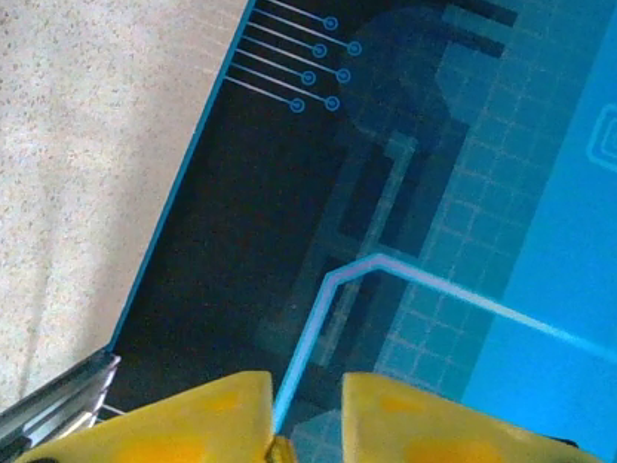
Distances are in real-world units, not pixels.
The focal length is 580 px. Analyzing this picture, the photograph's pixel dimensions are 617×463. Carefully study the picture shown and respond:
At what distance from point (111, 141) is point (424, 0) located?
459 millimetres

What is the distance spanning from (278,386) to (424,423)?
66.4cm

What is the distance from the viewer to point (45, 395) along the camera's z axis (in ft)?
1.681

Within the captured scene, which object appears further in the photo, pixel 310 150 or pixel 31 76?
pixel 310 150

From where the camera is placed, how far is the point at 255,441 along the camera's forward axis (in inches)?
2.77

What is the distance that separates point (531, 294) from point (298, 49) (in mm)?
413

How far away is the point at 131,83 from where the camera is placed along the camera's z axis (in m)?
0.413

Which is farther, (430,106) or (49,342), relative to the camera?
(430,106)

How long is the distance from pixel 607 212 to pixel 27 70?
66.0 cm

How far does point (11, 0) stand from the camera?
9.69 inches

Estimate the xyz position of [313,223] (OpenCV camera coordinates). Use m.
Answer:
(0.006, -0.011, 0.709)

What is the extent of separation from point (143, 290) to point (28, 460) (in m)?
0.669

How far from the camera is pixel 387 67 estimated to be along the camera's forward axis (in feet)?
2.310

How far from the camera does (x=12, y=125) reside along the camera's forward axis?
288mm

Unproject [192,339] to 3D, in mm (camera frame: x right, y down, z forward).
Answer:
(-142, 130, 712)

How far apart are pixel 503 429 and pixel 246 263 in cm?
64.6

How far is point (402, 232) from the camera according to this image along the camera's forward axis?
70.9cm

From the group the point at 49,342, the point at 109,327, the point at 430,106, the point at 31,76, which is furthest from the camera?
the point at 430,106

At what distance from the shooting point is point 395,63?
0.704 metres

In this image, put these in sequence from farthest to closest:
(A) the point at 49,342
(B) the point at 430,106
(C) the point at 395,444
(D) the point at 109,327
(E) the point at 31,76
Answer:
(B) the point at 430,106
(D) the point at 109,327
(A) the point at 49,342
(E) the point at 31,76
(C) the point at 395,444

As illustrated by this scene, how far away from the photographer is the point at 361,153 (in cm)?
70.7

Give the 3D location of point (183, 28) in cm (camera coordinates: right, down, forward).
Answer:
(-10.5, -16.9, 46.8)

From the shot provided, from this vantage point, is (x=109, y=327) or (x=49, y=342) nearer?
(x=49, y=342)
